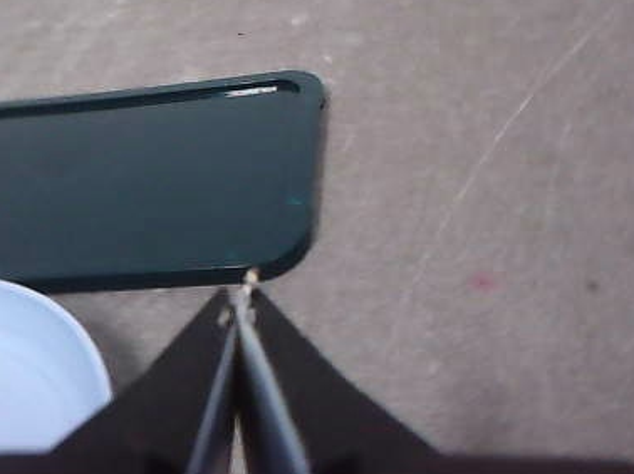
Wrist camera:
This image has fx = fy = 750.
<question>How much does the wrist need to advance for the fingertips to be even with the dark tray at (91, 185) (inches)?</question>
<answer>9.6 in</answer>
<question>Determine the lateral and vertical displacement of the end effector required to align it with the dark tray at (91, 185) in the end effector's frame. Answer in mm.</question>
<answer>Left 74 mm, down 75 mm</answer>
